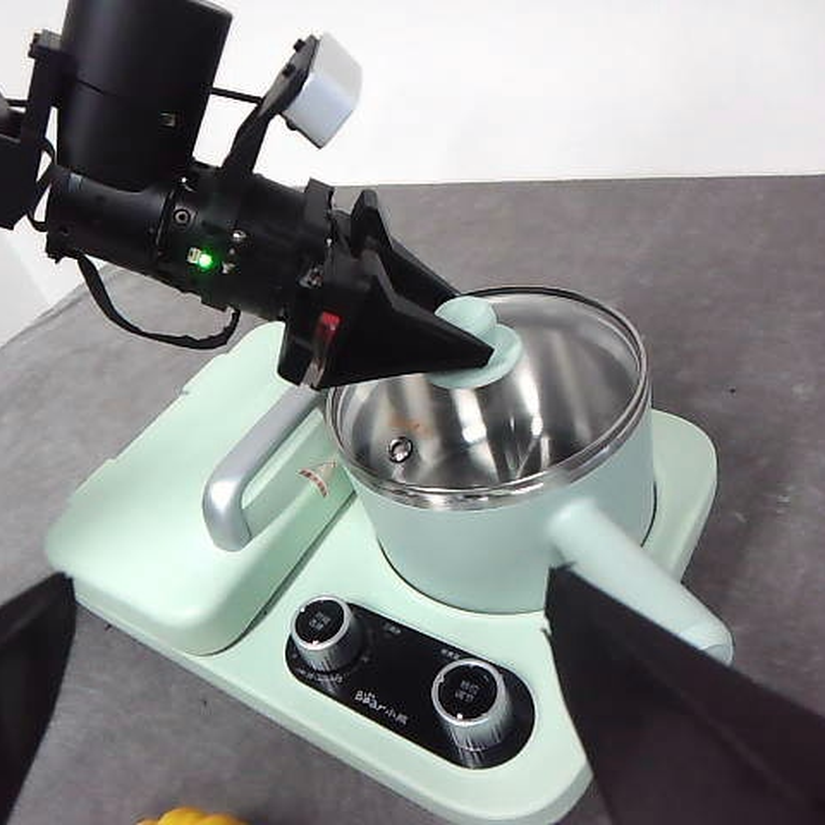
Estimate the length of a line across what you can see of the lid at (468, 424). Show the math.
True span ≈ 14.8 cm
Opposite edges: (374, 487), (626, 320)
Span in pixels = sqrt((626 - 374)^2 + (487 - 320)^2) = 302 px
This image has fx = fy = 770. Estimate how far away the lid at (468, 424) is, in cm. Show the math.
Depth = focal length * true span / span in pixels = 770 * 14.8 / 302 = 37.7 cm
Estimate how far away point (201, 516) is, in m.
0.464
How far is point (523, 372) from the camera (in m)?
0.369
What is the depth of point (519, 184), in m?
0.835
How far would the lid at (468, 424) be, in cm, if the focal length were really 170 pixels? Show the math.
Depth = focal length * true span / span in pixels = 170 * 14.8 / 302 = 8.3 cm
